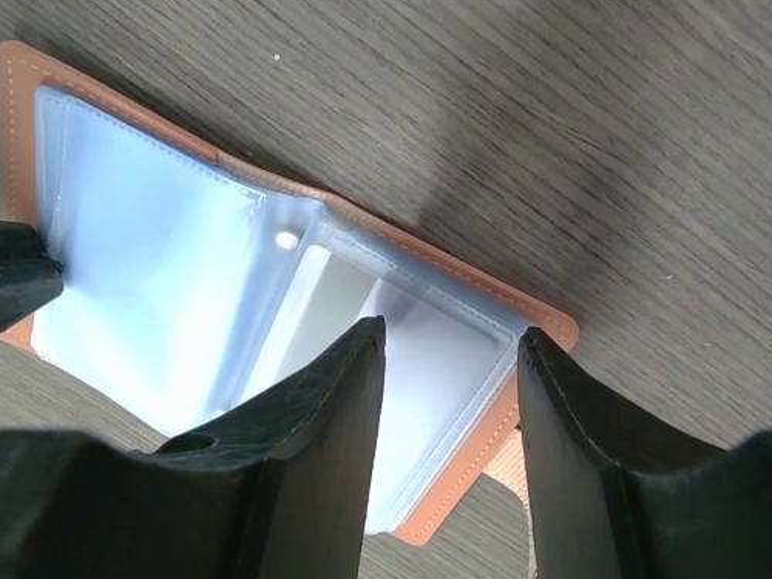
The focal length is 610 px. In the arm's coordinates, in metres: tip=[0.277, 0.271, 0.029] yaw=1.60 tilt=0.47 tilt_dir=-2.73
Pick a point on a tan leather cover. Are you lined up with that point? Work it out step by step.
Tan leather cover: at (27, 68)
Where the gripper would land: (454, 317)
Error right in the image ≈ -0.107 m
Error up in the image ≈ 0.059 m
Image right, in the arm's axes = (cos(yaw), sin(yaw)) = (cos(1.60), sin(1.60)) = (-0.029, 1.000)
Image up, in the arm's axes = (-sin(yaw), cos(yaw)) = (-1.000, -0.029)
Move = error right × image right + error up × image up = -0.107 × (-0.029, 1.000) + 0.059 × (-1.000, -0.029) = (-0.056, -0.109) m
Target = tip + move = (0.277, 0.271) + (-0.056, -0.109) = (0.221, 0.162) m
Length of the move = √((-0.056)² + (-0.109)²) = 0.123 m
Lined up (within 0.02 m)? 0.123 ≥ 0.02, so no
